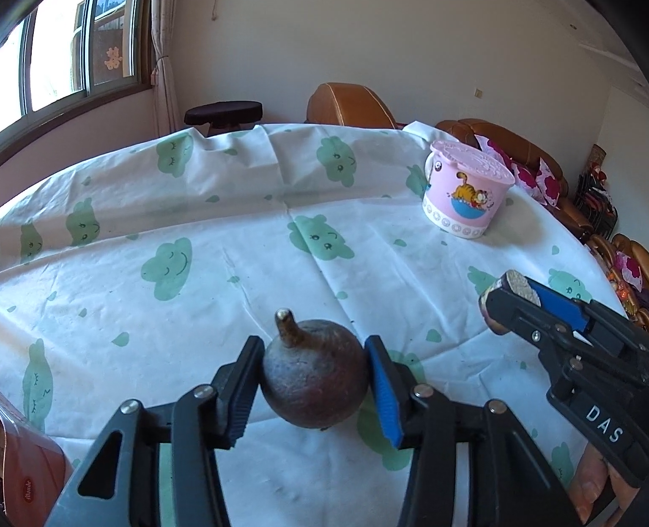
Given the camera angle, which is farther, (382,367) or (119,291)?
(119,291)

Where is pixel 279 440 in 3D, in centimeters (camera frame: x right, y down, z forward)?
(-2.1, 8.5, 10.2)

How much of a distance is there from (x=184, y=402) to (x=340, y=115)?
1.194m

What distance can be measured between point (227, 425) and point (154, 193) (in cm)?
22.9

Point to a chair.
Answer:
(346, 103)

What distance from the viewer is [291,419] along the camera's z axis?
0.088 meters

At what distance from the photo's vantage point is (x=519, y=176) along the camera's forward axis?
1713 mm

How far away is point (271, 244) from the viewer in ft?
0.671

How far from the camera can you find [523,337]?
0.097 meters

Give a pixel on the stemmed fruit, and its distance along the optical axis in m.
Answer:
[315,374], 0.087 m

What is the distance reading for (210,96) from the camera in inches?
69.10

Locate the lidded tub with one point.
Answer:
[465, 190]

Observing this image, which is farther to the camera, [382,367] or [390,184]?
[390,184]

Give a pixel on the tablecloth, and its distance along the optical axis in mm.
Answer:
(236, 249), 196 mm

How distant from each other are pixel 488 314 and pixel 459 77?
8.920ft

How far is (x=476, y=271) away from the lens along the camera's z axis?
221 mm

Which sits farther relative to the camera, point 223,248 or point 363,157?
point 363,157

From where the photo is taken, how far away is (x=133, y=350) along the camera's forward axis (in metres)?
0.119

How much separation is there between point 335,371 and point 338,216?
0.591 feet

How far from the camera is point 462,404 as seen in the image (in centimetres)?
7.0

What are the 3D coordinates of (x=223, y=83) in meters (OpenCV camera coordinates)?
(-0.842, -1.564, 1.699)
